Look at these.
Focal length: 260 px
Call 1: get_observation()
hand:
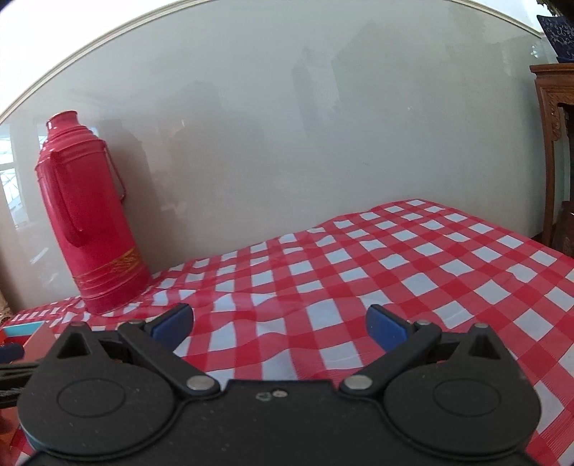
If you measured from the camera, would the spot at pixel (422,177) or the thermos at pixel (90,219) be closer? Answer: thermos at pixel (90,219)
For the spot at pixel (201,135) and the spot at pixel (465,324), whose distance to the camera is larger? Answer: spot at pixel (201,135)
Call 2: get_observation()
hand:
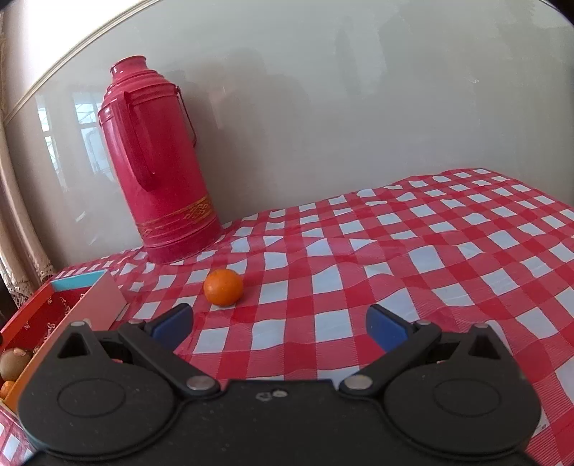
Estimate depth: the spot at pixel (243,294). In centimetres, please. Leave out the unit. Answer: 28.5
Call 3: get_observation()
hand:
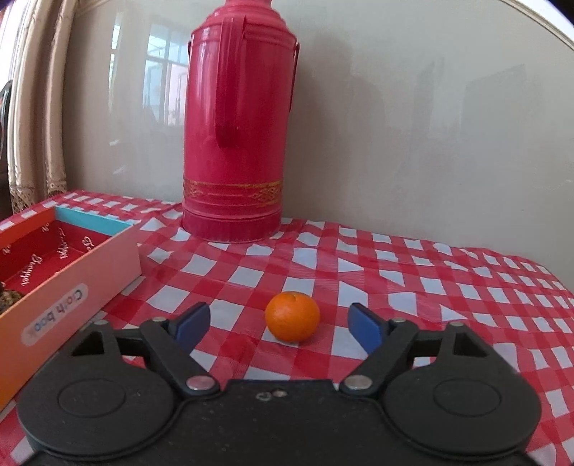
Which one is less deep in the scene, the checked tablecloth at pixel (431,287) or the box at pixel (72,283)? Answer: box
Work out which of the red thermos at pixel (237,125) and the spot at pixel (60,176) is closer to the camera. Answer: red thermos at pixel (237,125)
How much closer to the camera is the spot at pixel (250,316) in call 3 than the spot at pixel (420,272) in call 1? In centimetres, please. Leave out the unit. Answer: 5.2
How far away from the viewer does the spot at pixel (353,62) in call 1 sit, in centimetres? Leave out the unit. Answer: 43.9
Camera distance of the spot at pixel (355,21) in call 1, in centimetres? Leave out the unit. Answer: 40.5
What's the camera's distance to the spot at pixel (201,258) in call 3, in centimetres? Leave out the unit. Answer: 30.0
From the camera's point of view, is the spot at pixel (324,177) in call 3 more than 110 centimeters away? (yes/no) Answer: no
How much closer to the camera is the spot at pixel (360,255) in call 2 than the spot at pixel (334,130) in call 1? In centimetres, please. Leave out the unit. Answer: 19.8
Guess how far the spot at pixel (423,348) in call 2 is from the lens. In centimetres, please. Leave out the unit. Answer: 6.9
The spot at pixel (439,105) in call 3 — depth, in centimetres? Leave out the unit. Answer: 33.9
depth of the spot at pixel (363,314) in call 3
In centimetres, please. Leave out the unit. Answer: 11.4
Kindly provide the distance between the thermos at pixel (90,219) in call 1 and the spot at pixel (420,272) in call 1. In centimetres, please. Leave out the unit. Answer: 47.3
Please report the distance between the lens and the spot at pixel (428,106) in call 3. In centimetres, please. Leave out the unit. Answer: 34.4
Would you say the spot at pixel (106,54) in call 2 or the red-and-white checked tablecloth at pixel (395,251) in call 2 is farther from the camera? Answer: spot at pixel (106,54) in call 2
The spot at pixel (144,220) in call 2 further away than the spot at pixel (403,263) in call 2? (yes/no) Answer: yes
